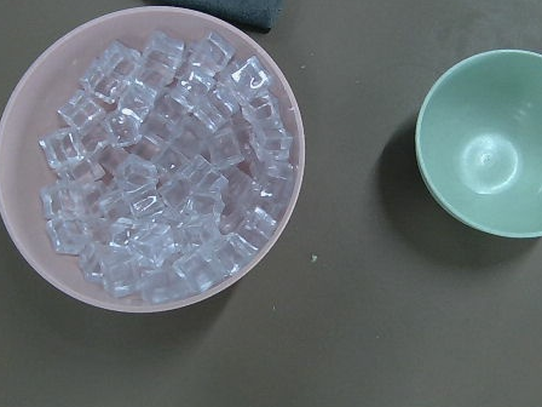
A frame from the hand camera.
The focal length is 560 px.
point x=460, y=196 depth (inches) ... 16.3
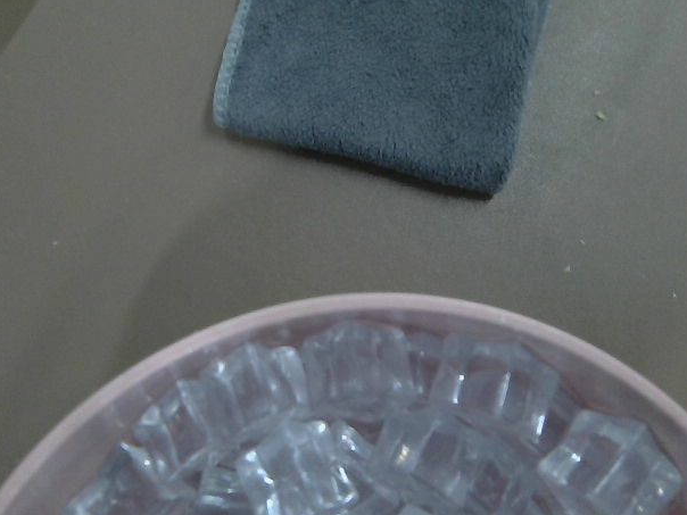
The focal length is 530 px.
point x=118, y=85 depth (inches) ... 8.6
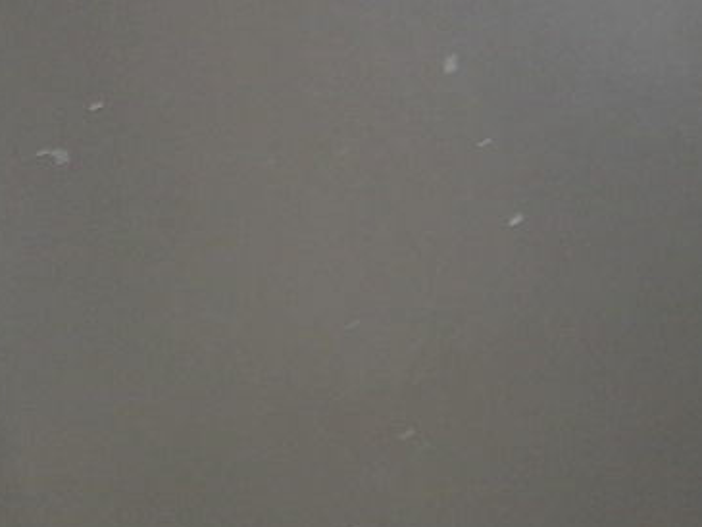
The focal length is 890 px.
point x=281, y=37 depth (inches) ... 14.6
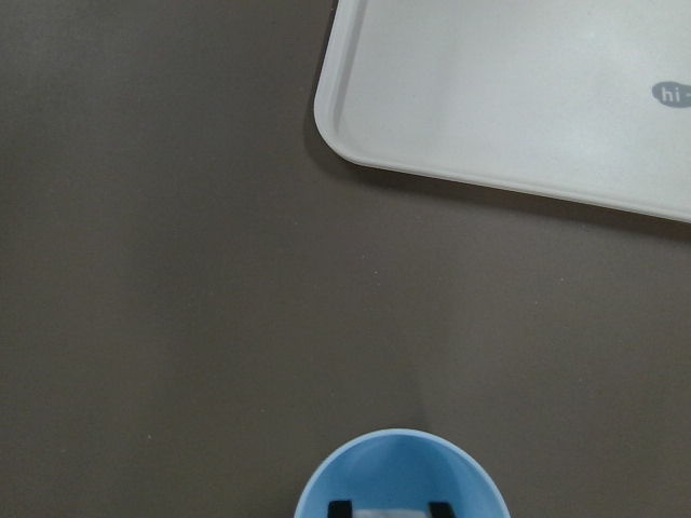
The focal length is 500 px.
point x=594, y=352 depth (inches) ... 10.2
